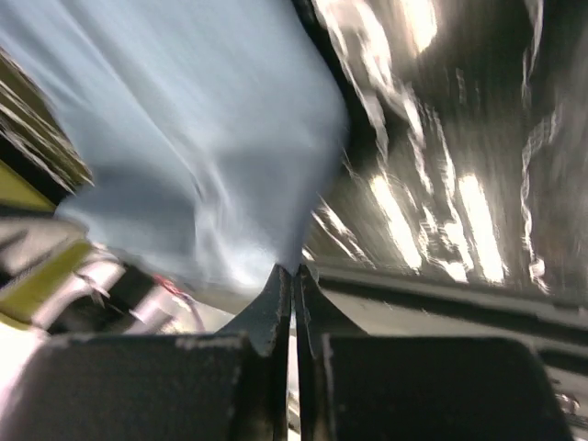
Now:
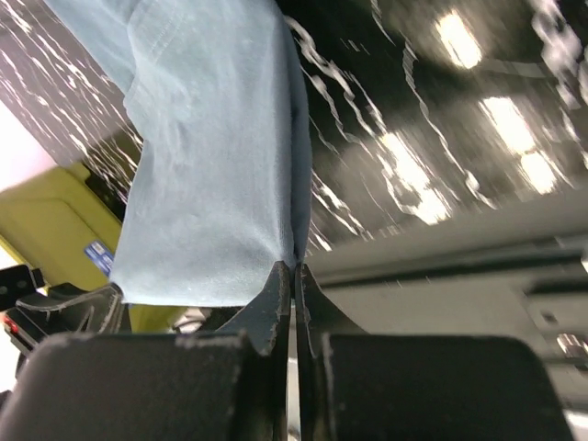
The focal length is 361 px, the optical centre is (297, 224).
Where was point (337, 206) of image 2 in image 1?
[339, 230]
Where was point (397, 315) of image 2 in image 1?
[371, 322]
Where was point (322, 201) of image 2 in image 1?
[320, 221]
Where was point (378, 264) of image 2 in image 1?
[368, 284]
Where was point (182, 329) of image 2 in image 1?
[93, 279]
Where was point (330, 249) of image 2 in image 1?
[311, 259]
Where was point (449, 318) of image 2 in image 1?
hidden
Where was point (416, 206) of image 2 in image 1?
[446, 261]
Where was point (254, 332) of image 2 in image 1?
on the gripper
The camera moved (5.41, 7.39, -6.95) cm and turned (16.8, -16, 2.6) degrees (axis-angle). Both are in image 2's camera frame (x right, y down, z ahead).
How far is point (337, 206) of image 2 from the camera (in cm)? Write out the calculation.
Same point in image 1: (339, 230)
Lens distortion: small
With the camera's turn undone = (339, 230) rotated by (-16.8, 16, -2.6) degrees = (456, 340)
Shift in y = 340 - 206 = 134 px
Pixels from centre = 340 - 224 = 116 px
Depth = (focal length * move down - pixels from centre * move ahead) / shift = (361 * 7.39 - 116 * (-6.95)) / 134 = (2667.79 - (-806.2)) / 134 = 3473.99 / 134 = 25.9 cm
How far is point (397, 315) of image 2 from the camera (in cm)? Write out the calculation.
Same point in image 1: (371, 322)
Lens distortion: small
With the camera's turn undone = (371, 322) rotated by (-16.8, 16, -2.6) degrees = (516, 464)
Shift in y = 464 - 315 = 149 px
Pixels from centre = 464 - 224 = 240 px
Depth = (focal length * move down - pixels from centre * move ahead) / shift = (361 * 7.39 - 240 * (-6.95)) / 149 = (2667.79 - (-1668)) / 149 = 4335.79 / 149 = 29.1 cm
